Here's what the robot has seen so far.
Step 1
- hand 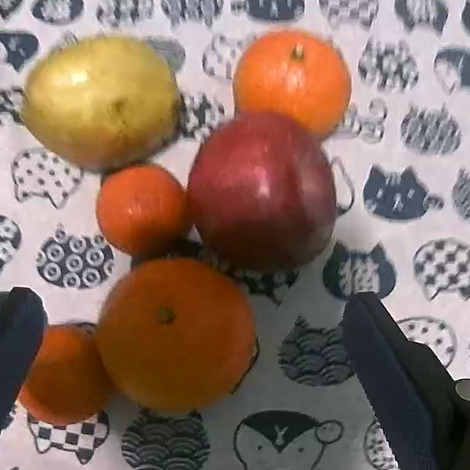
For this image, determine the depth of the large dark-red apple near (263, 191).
The depth is 17.5 centimetres.
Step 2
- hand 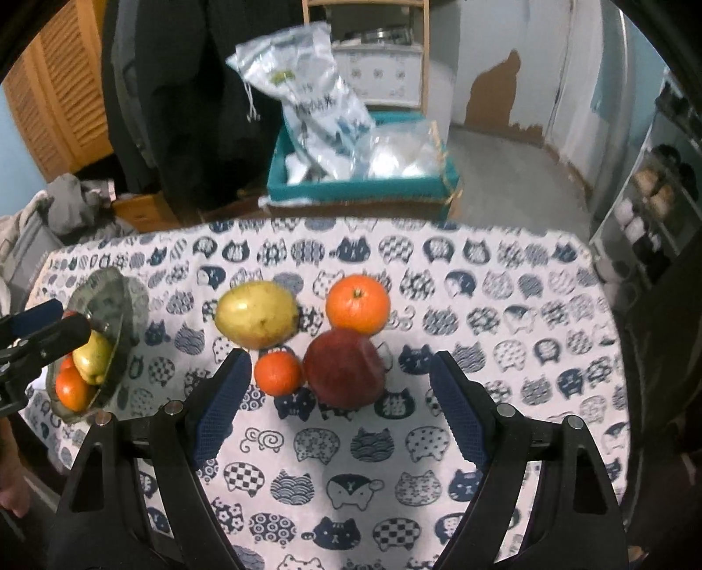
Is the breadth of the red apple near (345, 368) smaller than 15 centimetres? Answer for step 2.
yep
